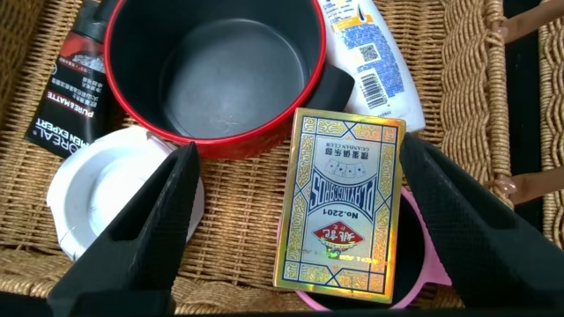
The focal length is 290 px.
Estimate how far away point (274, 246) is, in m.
0.225
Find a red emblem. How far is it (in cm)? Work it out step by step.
Position in the image: (338, 233)
Edges: (330, 224), (346, 248)
Span in the image = √((346 − 330)² + (248 − 224)²) = 29 px
True span ≈ 1.5 cm
Distance = focal length × true span ÷ span in the image = 290 × 1.5 ÷ 29 = 15.0 cm
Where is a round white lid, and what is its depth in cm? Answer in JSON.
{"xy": [106, 198], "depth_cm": 20.5}
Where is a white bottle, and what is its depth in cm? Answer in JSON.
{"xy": [374, 57], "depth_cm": 21.9}
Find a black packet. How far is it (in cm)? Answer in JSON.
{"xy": [75, 84], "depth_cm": 22.2}
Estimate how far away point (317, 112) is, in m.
0.159
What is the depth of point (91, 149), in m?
0.205
